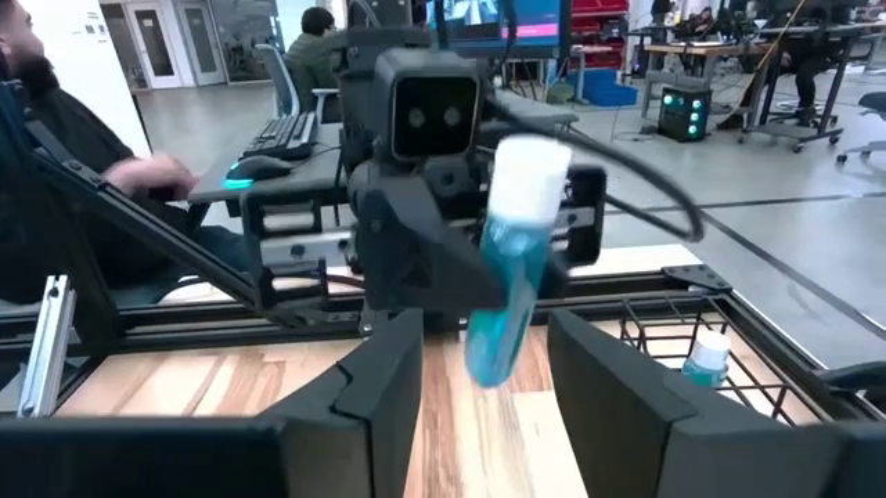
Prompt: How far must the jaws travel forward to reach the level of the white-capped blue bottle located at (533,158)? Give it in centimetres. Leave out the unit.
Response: 3.4

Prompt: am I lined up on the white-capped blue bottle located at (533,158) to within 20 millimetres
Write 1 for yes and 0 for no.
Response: 0

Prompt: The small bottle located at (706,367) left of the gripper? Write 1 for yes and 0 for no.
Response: 0

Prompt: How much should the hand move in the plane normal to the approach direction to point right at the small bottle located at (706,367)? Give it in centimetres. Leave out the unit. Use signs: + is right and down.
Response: (18.3, 14.1)

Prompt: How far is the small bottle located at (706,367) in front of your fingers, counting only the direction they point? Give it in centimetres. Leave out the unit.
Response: 18.1

